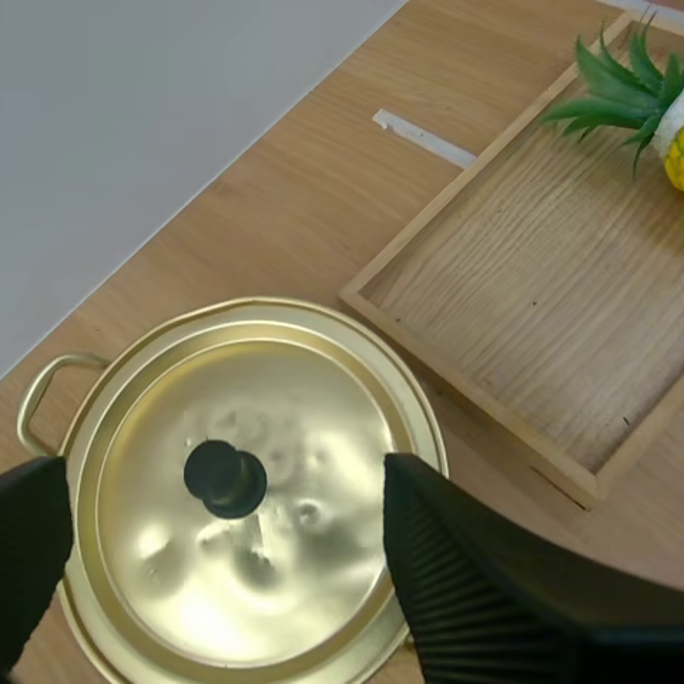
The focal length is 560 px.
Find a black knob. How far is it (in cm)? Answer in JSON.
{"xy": [224, 476], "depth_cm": 20.1}
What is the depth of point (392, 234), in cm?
34.2
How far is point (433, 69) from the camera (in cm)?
38.8
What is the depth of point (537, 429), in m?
0.27
